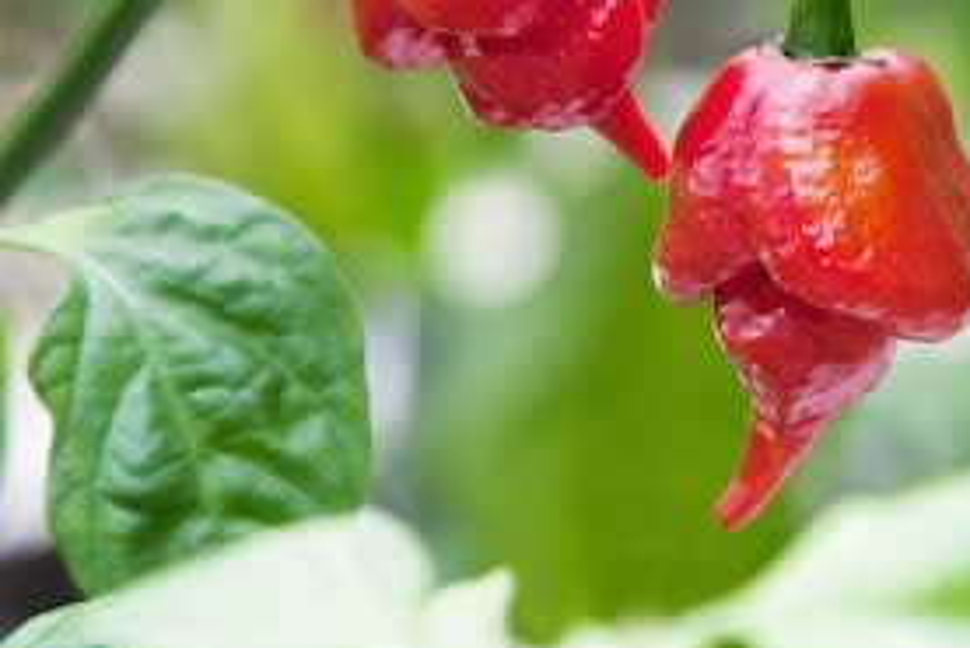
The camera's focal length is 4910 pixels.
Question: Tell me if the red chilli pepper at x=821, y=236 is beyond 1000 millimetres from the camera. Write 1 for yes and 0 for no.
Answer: 0

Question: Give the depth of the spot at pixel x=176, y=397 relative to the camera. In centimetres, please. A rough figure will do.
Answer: 58 centimetres.

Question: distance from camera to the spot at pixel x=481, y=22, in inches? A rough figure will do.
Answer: 22 inches.

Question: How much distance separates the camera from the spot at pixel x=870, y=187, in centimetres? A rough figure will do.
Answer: 57 centimetres.

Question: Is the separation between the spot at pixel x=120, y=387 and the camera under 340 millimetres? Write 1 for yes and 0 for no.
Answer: 0

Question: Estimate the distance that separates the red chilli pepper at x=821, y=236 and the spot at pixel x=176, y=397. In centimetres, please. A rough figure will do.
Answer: 8 centimetres.

